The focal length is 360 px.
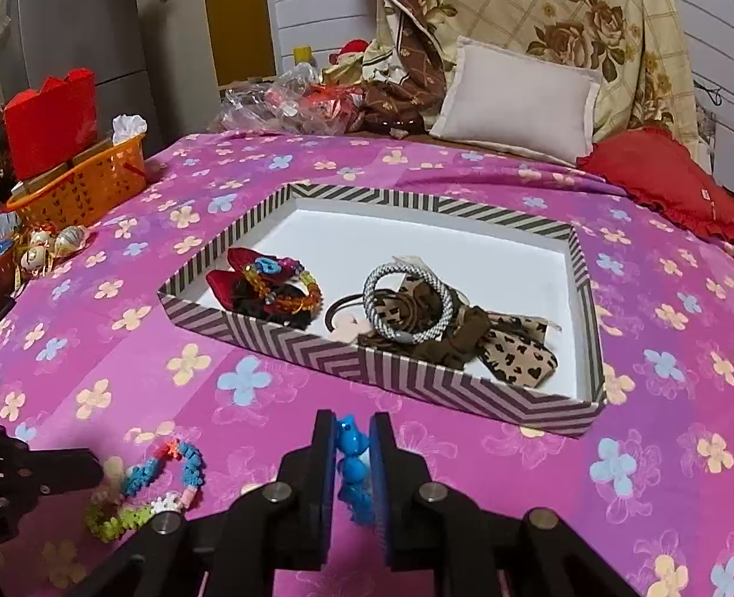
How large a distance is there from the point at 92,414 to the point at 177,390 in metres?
0.08

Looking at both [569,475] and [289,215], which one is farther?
[289,215]

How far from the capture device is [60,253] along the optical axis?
1.296 ft

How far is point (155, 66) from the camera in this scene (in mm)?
1304

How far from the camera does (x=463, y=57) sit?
2.717 ft

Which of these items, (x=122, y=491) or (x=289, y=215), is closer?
(x=122, y=491)

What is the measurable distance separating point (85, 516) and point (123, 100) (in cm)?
150.6

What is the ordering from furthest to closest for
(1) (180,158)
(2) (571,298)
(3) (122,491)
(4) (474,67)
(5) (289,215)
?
(4) (474,67), (1) (180,158), (5) (289,215), (2) (571,298), (3) (122,491)

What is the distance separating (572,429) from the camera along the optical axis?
0.18 metres

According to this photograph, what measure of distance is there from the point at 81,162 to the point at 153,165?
0.676 feet

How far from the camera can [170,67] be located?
1.31 m

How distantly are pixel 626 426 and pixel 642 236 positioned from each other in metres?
0.34

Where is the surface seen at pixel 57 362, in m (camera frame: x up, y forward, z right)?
(-0.054, 0.245, -0.297)

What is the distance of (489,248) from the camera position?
34.4 cm

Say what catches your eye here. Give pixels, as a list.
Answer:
- pink flowered bedspread [655, 514]

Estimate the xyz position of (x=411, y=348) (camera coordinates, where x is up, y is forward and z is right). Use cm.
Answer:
(-3.1, 22.0, 2.8)

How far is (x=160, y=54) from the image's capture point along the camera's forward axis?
4.151ft

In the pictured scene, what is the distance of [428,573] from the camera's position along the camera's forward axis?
13.1 cm
